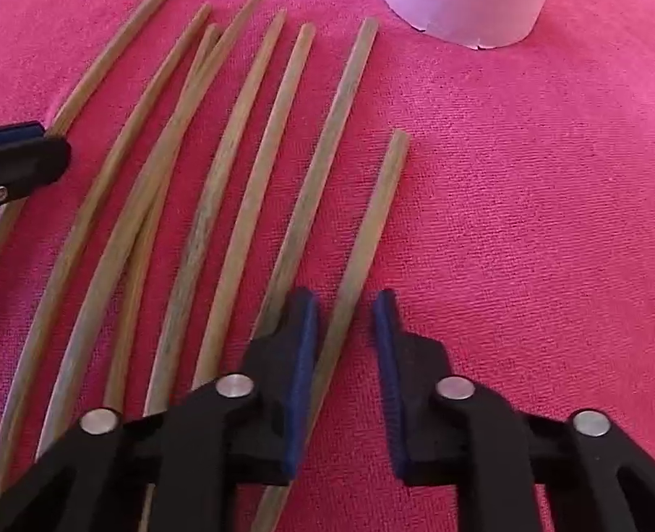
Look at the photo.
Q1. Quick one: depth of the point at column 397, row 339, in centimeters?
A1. 10.2 cm

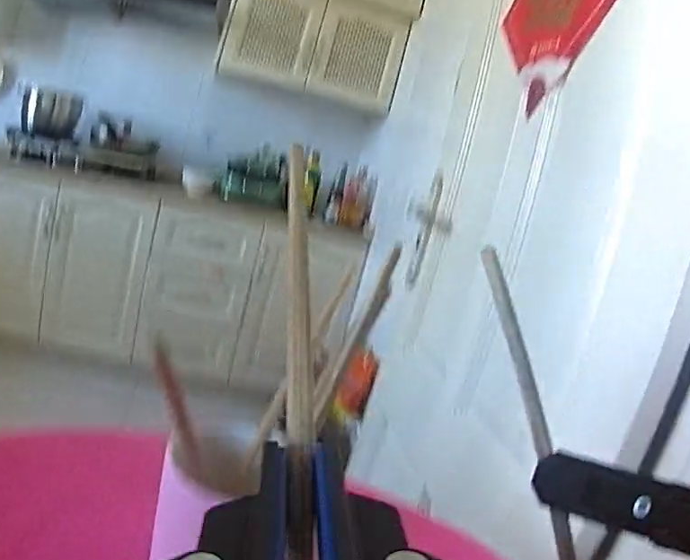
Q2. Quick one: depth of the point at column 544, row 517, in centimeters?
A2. 56.1 cm

